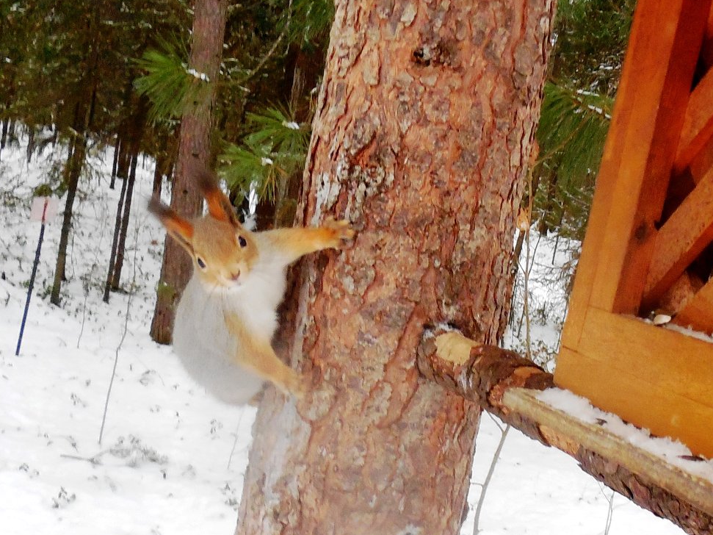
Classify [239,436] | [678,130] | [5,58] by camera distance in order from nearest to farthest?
[678,130], [239,436], [5,58]

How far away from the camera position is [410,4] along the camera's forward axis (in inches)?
53.8

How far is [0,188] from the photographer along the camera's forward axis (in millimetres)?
12326

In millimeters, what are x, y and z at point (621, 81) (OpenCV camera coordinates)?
(485, -341, 1124)

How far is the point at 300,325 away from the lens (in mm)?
1506

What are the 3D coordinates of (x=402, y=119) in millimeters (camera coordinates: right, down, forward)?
(105, -335, 1382)

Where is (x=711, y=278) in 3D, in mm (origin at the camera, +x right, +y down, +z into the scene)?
(554, 18, 964)

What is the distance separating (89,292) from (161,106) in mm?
7496

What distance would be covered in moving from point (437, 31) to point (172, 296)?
210 inches

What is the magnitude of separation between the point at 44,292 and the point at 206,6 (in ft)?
17.1

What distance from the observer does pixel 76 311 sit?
26.8ft

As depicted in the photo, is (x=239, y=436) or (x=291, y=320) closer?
(x=291, y=320)

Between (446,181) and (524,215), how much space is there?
2.28ft

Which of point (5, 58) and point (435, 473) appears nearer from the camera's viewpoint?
point (435, 473)

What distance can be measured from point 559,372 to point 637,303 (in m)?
0.19

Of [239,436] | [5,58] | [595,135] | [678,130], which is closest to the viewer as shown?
[678,130]

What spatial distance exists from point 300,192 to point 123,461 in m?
3.46

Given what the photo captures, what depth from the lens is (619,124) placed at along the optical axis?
1120mm

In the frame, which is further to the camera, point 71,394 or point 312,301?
point 71,394

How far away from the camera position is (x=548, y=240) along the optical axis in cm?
1026

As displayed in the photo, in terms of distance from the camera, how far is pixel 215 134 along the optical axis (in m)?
6.13

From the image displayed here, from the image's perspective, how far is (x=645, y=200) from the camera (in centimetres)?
106

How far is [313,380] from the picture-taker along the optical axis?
1446 millimetres
